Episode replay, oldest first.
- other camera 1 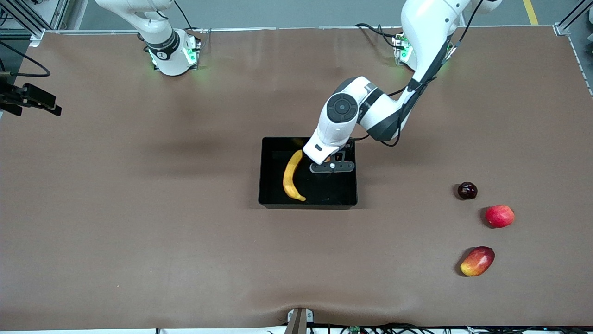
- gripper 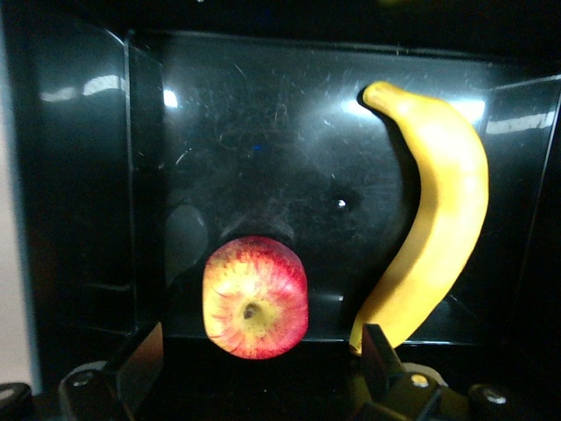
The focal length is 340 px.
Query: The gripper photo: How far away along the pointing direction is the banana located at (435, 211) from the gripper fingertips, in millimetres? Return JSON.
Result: {"value_mm": 57}
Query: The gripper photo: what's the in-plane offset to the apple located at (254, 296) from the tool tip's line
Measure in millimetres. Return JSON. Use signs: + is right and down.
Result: {"right_mm": -6, "down_mm": -15}
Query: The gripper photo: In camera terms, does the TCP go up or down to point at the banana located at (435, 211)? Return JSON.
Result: {"value": "up"}
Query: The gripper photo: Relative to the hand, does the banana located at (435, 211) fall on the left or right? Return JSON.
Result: {"value": "right"}
